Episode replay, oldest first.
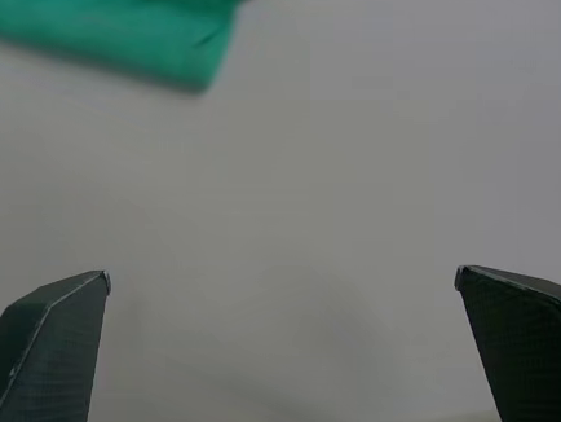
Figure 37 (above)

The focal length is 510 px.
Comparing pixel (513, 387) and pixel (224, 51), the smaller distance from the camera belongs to pixel (513, 387).
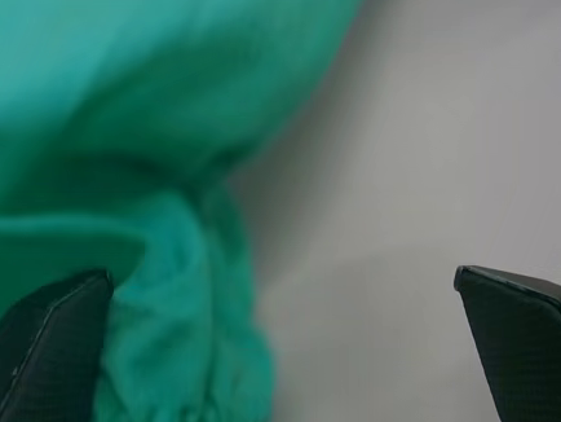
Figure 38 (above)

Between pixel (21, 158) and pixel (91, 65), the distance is 0.019 m.
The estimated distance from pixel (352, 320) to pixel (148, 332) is 0.068 m.
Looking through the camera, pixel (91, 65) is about 0.081 m away.
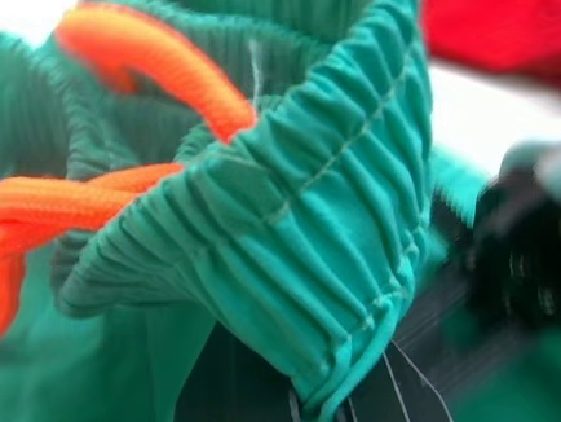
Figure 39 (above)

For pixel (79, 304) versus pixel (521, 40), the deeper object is pixel (521, 40).
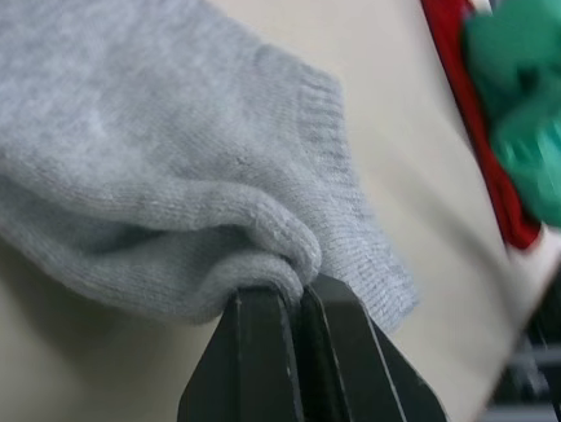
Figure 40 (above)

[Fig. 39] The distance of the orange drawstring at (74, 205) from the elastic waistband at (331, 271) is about 0.035 m.
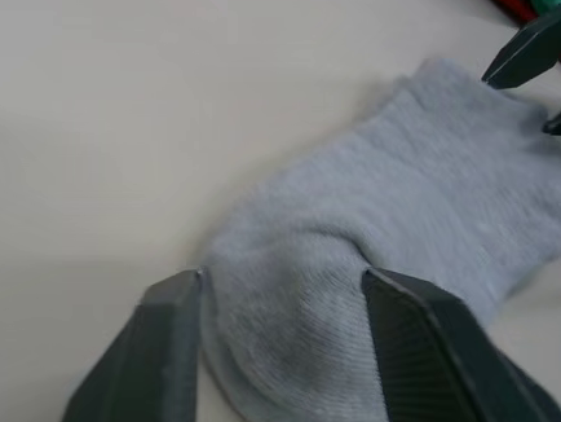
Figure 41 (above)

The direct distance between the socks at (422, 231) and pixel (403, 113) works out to 0.071 m.
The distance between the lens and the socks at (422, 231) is 0.154 m.
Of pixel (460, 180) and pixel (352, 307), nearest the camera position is pixel (352, 307).
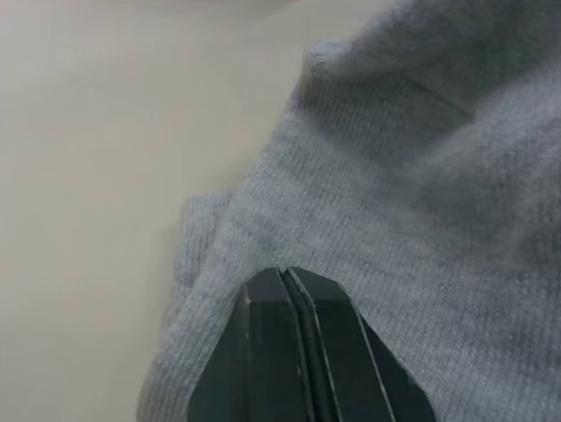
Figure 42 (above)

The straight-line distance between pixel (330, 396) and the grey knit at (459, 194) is 0.061 m.
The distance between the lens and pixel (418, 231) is 0.109 m.
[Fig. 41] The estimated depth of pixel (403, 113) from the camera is 0.209 m.
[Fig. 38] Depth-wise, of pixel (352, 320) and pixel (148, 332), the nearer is pixel (148, 332).
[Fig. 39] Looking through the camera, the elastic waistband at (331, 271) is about 0.059 m away.
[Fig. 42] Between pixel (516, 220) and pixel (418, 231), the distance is 0.020 m.
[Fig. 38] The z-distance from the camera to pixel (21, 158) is 0.080 m.
